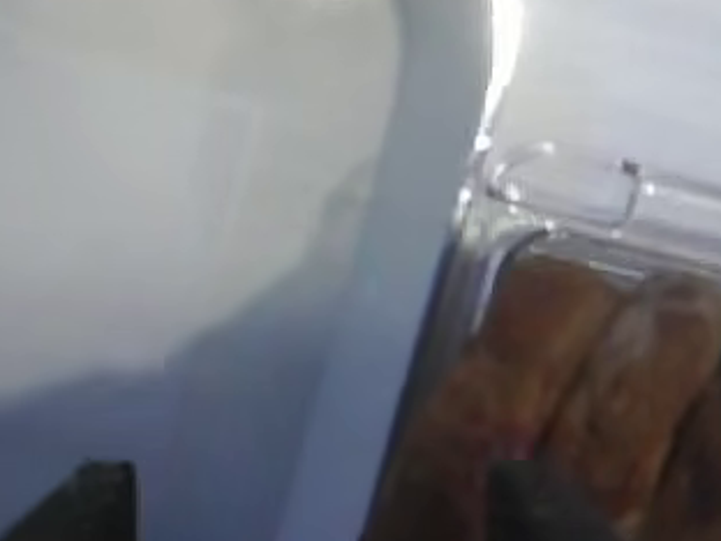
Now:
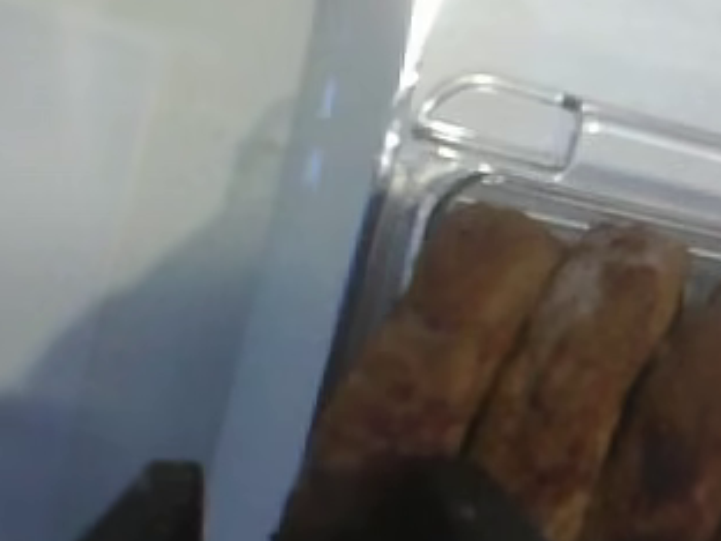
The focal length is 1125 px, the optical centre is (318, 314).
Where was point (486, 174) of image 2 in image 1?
[551, 230]
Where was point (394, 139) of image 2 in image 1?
[466, 196]
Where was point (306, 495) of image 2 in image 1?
[389, 507]
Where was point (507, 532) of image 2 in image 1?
on the gripper
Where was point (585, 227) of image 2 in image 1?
[641, 277]
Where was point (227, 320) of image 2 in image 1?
[312, 357]
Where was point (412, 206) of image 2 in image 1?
[484, 257]
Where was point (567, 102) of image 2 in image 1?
[626, 167]
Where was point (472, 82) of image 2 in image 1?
[541, 149]
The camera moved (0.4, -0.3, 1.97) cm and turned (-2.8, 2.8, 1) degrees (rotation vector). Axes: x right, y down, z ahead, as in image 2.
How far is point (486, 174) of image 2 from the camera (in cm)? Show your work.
Match in image 1: (551, 230)
Lens distortion: small
Corrected for the turn = (551, 230) rotated by (2.8, -2.8, -1) degrees = (493, 172)
Shift in x = 493 - 486 = 7 px, too small to triangulate
Estimated depth ≈ 16.3 cm
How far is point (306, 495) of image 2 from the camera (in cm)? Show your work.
Match in image 1: (389, 507)
Lens distortion: small
Corrected for the turn = (389, 507) rotated by (2.8, -2.8, -1) degrees = (336, 450)
Shift in y = 450 - 495 = -45 px
Pixels from centre = 450 - 314 = 136 px
Depth = (focal length · move down - pixels from centre · move ahead) / shift = (1125 · (-0.3) - 136 · 1.97) / (-45) = (-337.5 - 267.92) / (-45) = -605.42 / (-45) = 13.5 cm
